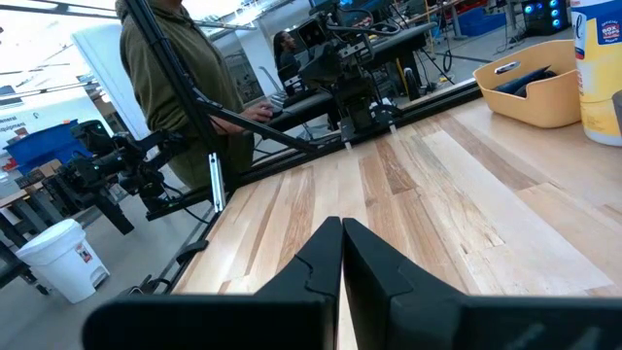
How far away does the spot at pixel (307, 53) sit from the point where this was shot? Answer: Approx. 55.5 cm
Say which is nearer to the lens: the spot at pixel (55, 332) or the spot at pixel (535, 105). Answer: The spot at pixel (535, 105)
Guess how far the spot at pixel (62, 245) is from the lens. Answer: Approx. 247.5 cm
Work out how far the spot at pixel (170, 156) is from the camera's viewpoint. Answer: Approx. 87.5 cm
